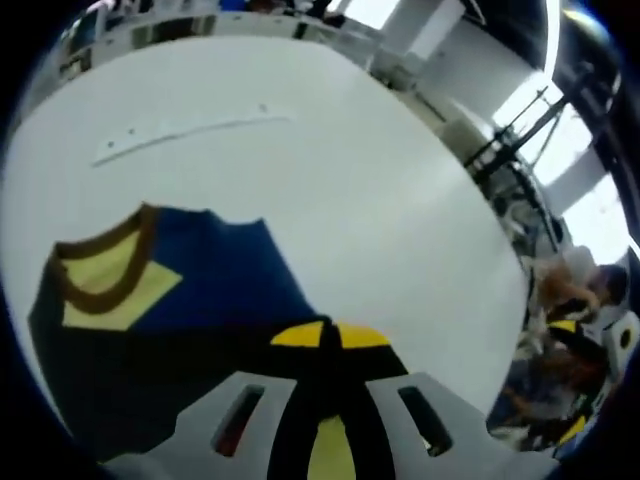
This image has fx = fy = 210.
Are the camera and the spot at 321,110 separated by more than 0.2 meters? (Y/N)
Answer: Y
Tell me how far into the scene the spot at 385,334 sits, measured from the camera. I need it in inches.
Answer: 7.2 inches
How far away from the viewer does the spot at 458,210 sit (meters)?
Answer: 0.346 meters
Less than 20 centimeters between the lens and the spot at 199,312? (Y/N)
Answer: Y
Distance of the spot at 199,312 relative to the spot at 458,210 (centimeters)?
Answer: 41.7 centimeters
